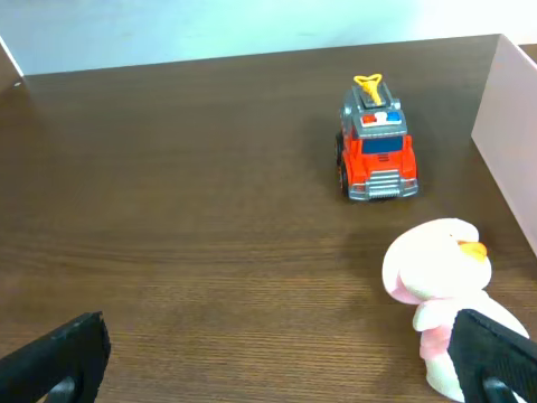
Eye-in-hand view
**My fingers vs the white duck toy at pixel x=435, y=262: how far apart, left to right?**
9.1 centimetres to the right.

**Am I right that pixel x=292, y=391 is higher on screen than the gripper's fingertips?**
No.

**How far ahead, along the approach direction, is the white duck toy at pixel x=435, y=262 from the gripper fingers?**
Approximately 10.7 centimetres.

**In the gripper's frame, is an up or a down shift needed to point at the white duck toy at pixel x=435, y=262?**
Down.

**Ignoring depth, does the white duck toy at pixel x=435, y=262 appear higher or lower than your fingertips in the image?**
Higher.

